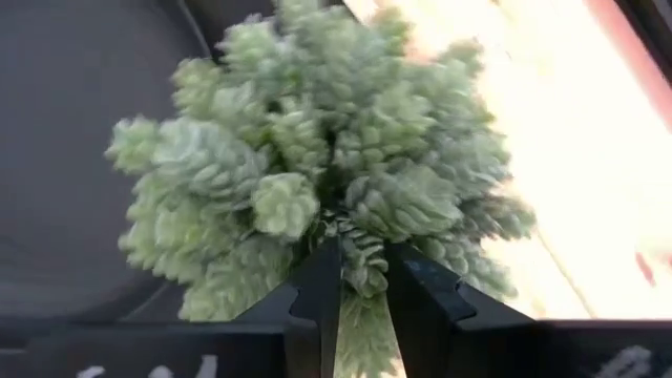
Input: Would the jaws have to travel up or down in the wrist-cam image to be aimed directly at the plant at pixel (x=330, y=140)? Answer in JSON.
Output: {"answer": "up"}
